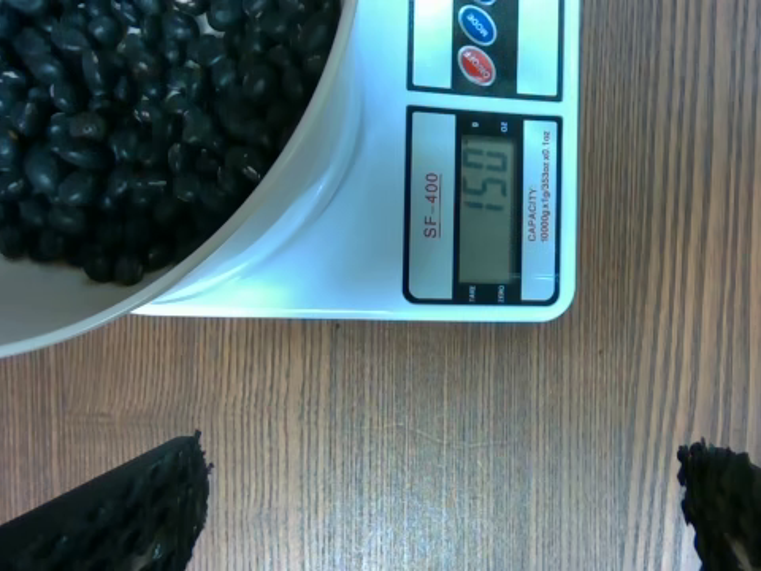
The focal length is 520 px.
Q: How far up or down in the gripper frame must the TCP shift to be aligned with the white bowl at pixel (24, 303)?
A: 1.2 centimetres up
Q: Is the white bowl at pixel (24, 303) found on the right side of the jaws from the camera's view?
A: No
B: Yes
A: A
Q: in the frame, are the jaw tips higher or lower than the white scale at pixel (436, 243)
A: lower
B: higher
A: A
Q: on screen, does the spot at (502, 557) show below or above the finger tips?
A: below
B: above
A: A
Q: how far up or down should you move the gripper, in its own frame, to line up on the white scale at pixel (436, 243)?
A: 0.7 centimetres up
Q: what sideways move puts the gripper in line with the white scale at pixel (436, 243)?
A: 0.7 centimetres to the left
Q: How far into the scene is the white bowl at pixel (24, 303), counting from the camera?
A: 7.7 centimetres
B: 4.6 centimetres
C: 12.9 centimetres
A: C
